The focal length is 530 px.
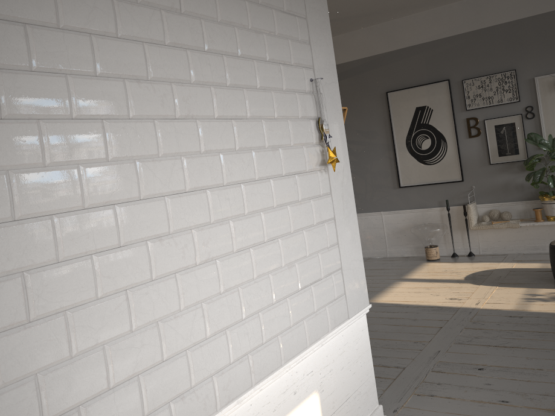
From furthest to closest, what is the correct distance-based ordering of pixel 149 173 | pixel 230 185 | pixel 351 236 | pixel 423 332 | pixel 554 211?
pixel 554 211
pixel 423 332
pixel 351 236
pixel 230 185
pixel 149 173

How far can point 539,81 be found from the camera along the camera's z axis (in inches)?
225

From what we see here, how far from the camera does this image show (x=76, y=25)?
1.42 metres

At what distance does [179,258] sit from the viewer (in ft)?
5.52

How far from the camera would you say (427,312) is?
4471 millimetres

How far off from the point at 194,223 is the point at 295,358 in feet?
2.53

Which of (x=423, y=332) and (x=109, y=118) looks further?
(x=423, y=332)

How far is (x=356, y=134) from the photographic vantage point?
7.04m

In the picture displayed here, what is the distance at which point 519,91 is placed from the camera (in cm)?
586

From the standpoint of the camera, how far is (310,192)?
7.76 feet

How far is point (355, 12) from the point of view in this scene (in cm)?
595

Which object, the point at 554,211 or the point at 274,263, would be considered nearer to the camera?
the point at 274,263

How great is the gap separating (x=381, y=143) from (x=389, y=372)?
4.00 metres

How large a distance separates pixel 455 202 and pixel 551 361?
11.3ft

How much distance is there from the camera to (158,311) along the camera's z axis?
1602 mm

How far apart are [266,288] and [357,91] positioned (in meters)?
5.34

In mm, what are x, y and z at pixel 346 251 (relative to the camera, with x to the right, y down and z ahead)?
(337, 211, 2607)

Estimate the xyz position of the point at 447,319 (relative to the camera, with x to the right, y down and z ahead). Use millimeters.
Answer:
(1322, 866, 4196)

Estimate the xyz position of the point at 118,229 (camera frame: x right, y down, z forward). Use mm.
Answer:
(-442, 59, 1508)

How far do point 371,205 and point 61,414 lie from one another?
6014 millimetres

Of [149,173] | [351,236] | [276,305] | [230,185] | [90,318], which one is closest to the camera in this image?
[90,318]

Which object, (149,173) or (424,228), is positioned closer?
(149,173)

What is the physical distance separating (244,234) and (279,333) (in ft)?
1.42
